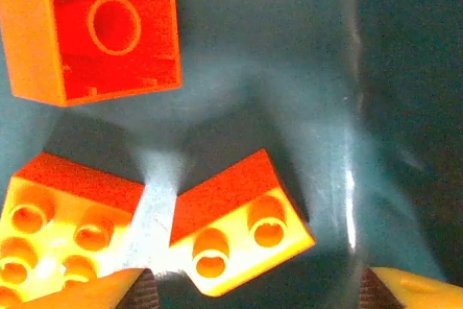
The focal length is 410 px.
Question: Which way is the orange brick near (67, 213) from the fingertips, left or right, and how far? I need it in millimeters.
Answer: 49 millimeters to the left

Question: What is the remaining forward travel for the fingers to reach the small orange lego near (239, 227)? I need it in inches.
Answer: 0.5 inches

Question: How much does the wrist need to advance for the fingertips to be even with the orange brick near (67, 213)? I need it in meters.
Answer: 0.016 meters

